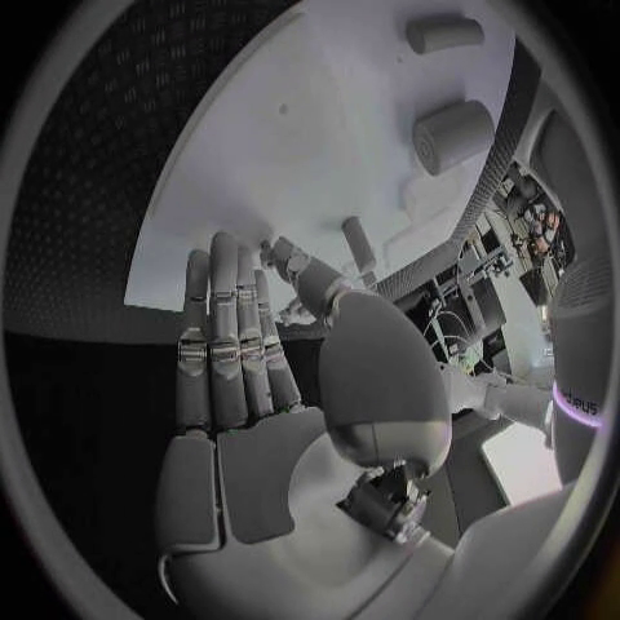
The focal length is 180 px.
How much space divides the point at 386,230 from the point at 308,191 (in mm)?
131

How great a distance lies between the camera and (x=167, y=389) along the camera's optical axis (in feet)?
0.716

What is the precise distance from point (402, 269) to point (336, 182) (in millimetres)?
328

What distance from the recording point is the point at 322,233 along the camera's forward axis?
0.152 m

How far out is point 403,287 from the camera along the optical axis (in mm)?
558

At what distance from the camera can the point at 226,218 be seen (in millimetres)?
99

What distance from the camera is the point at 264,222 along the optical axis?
11.6 centimetres

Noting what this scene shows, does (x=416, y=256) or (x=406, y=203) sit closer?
(x=406, y=203)

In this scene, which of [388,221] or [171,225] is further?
[388,221]

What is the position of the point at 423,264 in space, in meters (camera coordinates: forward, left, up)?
(0.393, -0.313, 0.095)

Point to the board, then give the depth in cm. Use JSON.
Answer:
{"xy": [299, 155], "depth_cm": 8.2}

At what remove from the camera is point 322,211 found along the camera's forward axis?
12.8 cm

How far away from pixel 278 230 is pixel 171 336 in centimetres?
22.9

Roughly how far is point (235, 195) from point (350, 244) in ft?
0.298

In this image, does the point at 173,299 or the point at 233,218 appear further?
the point at 173,299

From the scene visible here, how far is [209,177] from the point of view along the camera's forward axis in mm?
72

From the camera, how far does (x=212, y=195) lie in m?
0.081

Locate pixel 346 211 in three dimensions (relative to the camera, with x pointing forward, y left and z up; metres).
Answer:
(0.138, -0.036, 0.068)
